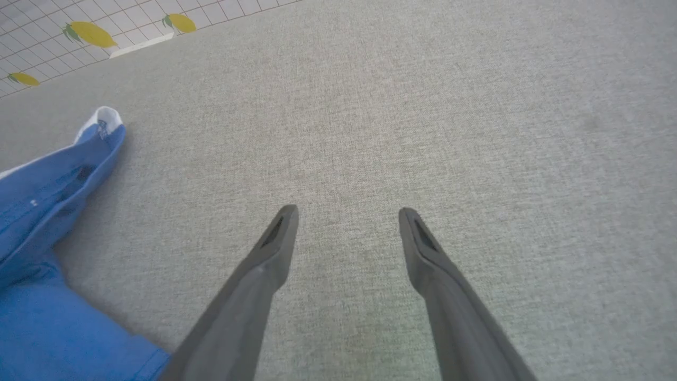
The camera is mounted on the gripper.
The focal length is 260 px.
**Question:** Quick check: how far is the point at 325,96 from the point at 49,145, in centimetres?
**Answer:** 24

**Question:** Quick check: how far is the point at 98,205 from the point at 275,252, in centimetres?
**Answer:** 16

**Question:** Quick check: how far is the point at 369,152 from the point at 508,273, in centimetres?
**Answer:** 9

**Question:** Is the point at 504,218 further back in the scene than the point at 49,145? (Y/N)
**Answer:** N

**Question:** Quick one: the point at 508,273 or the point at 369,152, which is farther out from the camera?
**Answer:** point at 369,152

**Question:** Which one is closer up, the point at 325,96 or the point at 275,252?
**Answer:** point at 275,252

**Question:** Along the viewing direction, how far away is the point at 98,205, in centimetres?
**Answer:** 17

